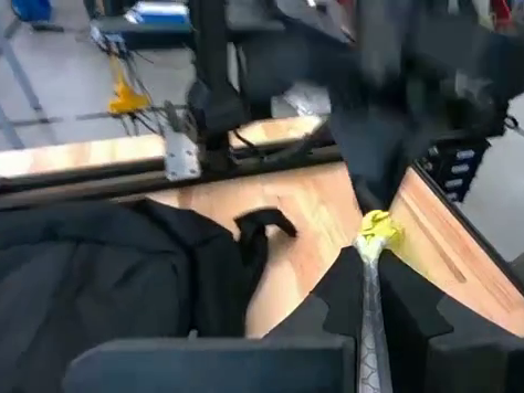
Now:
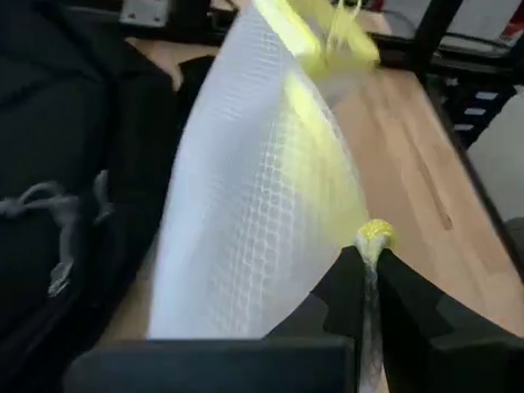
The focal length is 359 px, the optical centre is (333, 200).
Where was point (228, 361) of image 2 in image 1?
on the gripper
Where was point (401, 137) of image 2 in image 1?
[404, 213]
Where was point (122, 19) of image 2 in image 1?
[167, 178]
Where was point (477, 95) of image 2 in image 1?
[457, 155]
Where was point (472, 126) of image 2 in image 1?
[461, 180]
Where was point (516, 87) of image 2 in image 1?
[489, 139]
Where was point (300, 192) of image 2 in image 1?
hidden
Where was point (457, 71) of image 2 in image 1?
[434, 142]
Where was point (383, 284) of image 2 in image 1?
on the gripper
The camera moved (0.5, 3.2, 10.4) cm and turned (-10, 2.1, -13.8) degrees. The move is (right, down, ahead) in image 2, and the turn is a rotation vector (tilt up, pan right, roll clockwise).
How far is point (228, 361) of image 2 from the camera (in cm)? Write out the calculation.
In image 1: it moves with the camera, so can't triangulate
Estimated depth ≈ 3.5 cm
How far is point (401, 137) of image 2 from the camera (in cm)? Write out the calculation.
In image 1: (404, 213)
Lens distortion: small
Without the rotation = (404, 213) rotated by (10, -2.1, 13.8) degrees = (393, 166)
Parallax in y = 166 - 137 = 29 px
Pixels from centre = 166 - 200 = -34 px
Depth = (focal length * move down - pixels from centre * move ahead) / parallax = (359 * 3.2 - (-34) * 10.4) / 29 = (1148.8 - (-353.6)) / 29 = 1502.4 / 29 = 51.8 cm
